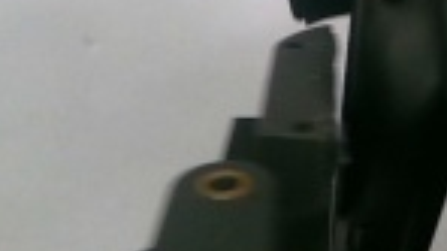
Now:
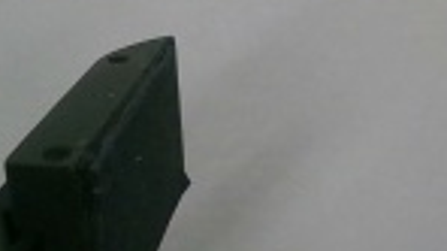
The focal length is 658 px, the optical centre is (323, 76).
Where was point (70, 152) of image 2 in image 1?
on the gripper
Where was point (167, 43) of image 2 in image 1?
on the gripper
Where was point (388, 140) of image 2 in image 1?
out of view
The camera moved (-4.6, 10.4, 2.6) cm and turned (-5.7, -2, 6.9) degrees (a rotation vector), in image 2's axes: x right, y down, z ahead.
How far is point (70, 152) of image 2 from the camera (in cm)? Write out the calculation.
In image 1: it moves with the camera, so can't triangulate
Depth ≈ 7.0 cm
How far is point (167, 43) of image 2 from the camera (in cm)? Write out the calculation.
In image 1: it moves with the camera, so can't triangulate
Depth ≈ 10.2 cm
